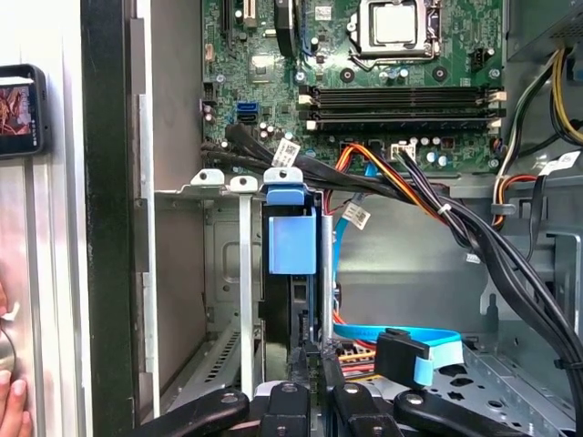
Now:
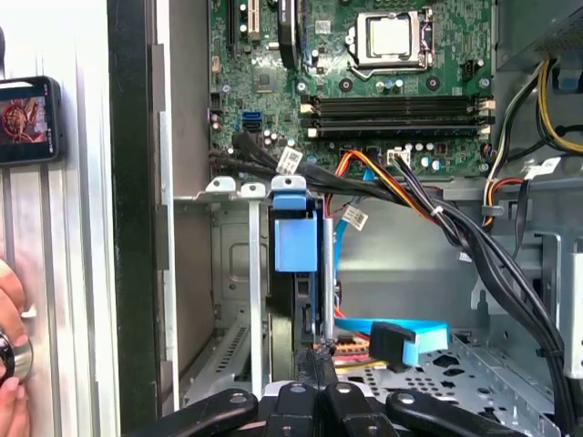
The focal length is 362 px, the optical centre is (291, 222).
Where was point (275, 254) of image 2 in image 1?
[269, 254]
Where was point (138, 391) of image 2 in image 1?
[114, 406]
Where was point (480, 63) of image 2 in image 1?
[490, 52]
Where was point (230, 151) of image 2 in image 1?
[224, 145]
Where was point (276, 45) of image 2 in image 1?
[273, 32]
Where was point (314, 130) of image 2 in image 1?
[313, 122]
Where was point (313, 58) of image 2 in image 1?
[313, 46]
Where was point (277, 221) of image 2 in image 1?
[271, 218]
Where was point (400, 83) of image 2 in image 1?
[405, 73]
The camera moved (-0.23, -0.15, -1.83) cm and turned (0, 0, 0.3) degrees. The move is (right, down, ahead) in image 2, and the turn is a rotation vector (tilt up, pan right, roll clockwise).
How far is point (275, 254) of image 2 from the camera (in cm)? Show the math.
Same point in image 1: (269, 254)
Lens distortion: small
With the camera's turn undone = (269, 254) rotated by (0, 0, -0.3) degrees = (269, 254)
Disparity in x = 269 - 275 = -6 px, too small to triangulate
Estimated depth ≈ 18.2 cm
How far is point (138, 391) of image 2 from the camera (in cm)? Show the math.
Same point in image 1: (114, 406)
Lens distortion: small
With the camera's turn undone = (114, 406) rotated by (0, 0, -0.3) degrees = (115, 407)
Disparity in x = 115 - 138 = -23 px
Pixels from centre = 115 - 291 = -176 px
Depth = (focal length * move right - pixels from centre * move ahead) / disparity = (362 * (-0.23) - (-176) * (-1.83)) / (-23) = (-83.26 - 322.08) / (-23) = -405.34 / (-23) = 17.6 cm
